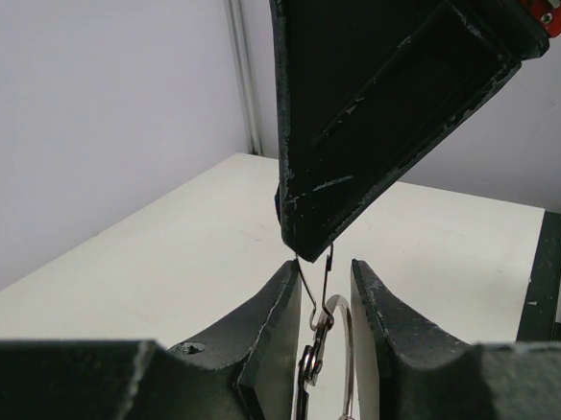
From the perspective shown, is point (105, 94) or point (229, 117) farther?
point (229, 117)

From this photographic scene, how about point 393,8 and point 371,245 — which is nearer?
point 393,8

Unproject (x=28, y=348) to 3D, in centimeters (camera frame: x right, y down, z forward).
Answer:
(-2.0, 1.1, 3.6)

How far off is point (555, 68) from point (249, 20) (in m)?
0.603

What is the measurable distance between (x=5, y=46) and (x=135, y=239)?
0.332 m

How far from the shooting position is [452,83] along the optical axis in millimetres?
95

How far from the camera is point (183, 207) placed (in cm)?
83.4

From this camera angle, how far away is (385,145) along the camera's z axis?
10.8cm

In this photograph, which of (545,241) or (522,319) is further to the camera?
(545,241)

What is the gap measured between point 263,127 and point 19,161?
51.5 centimetres

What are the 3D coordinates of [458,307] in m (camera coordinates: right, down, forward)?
(0.231, 0.126, 0.513)

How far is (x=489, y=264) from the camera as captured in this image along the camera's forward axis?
57.5cm

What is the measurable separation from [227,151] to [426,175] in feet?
1.507

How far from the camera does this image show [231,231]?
2.432 ft

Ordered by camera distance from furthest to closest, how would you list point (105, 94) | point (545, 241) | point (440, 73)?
point (105, 94) > point (545, 241) > point (440, 73)

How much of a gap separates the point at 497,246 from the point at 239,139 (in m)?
0.641

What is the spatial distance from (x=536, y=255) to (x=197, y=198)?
621 mm

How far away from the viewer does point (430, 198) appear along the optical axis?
0.750 metres

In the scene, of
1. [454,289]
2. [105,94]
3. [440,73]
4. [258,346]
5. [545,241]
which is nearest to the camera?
[258,346]

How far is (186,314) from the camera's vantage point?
0.577 m

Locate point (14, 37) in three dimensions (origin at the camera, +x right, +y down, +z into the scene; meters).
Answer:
(-0.355, -0.232, 0.610)

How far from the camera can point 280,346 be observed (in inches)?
3.13

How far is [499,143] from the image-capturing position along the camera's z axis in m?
0.724
